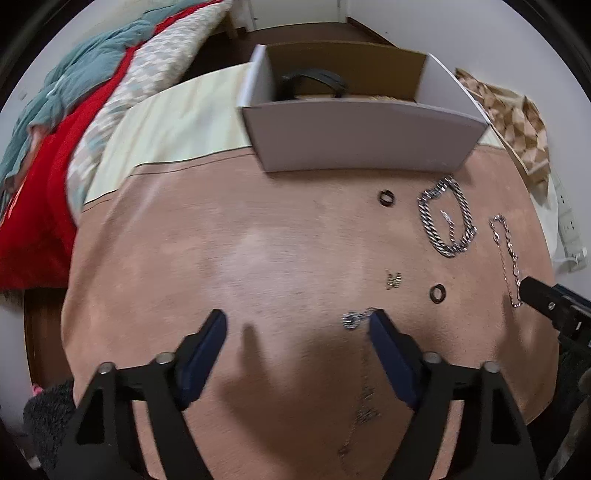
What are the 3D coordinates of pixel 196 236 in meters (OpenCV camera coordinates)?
(-0.081, -0.012, 0.169)

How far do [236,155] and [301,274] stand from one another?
12.6 cm

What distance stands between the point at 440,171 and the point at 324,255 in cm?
13.7

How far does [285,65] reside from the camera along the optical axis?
17.5 cm

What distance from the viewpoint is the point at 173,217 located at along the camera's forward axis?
0.579ft

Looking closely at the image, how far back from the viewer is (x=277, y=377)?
133mm

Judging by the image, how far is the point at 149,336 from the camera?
0.477ft

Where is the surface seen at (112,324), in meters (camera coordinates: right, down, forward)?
(-0.171, 0.068, 0.149)

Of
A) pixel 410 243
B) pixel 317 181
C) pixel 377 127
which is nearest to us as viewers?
pixel 377 127

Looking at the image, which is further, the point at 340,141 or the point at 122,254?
the point at 122,254

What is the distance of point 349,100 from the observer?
0.360 feet

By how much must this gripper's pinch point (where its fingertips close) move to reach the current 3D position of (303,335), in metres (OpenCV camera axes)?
(0.005, 0.020, 0.010)

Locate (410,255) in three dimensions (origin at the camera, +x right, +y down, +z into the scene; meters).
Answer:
(0.082, 0.003, 0.150)

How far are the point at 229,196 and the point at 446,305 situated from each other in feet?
0.62

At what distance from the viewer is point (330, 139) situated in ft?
0.47

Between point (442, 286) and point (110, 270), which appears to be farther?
point (110, 270)

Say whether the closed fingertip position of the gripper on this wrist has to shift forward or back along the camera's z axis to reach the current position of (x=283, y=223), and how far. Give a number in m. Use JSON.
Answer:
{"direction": "forward", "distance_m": 0.035}

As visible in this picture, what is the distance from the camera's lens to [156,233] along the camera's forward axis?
0.17 m

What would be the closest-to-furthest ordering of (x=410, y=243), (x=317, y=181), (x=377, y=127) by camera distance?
(x=377, y=127) → (x=410, y=243) → (x=317, y=181)

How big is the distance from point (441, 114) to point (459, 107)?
6.4cm

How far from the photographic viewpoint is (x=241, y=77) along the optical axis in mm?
237

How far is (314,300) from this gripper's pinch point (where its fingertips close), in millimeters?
20

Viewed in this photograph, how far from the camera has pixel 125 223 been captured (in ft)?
0.58

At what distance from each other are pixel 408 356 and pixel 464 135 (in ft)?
0.53

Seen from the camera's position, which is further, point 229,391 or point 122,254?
point 122,254

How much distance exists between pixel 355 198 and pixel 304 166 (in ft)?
0.16

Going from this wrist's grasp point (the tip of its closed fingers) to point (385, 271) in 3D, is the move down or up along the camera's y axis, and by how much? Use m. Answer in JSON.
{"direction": "up", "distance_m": 0.020}
